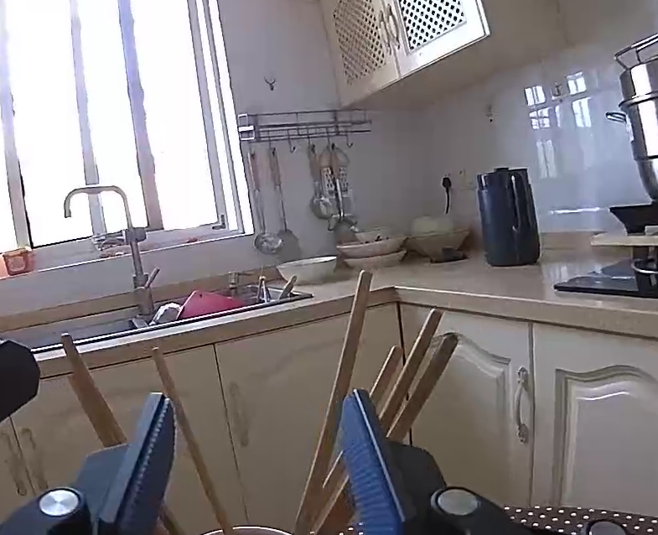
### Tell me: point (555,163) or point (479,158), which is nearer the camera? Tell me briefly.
Point (555,163), it seems.

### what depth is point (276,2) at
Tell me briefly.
Maybe 1.61 metres.

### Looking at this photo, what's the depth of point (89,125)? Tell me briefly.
About 1.45 metres.

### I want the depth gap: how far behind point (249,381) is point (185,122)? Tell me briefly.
Roughly 0.59 metres.

